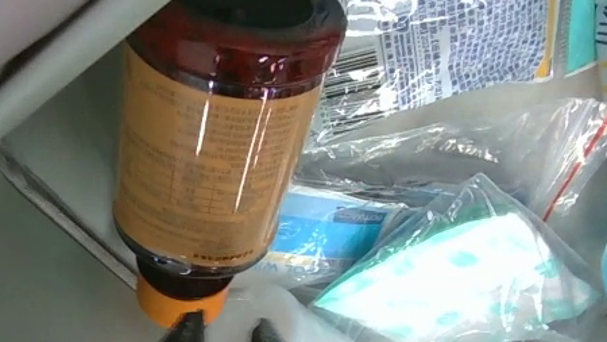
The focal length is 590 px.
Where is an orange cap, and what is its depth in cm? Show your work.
Position in the image: (159, 304)
Edges: (138, 300), (220, 310)
Size in pixels = sqrt((220 - 138)^2 + (310 - 300)^2) = 83 px
Physical size: about 2.4 cm
Depth = focal length * physical size / size in pixels = 590 * 2.4 / 83 = 17.1 cm
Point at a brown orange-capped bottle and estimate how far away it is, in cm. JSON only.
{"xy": [231, 54], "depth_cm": 10.5}
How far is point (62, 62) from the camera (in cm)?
8.1
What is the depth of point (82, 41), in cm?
7.9
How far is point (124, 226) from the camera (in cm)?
14.5
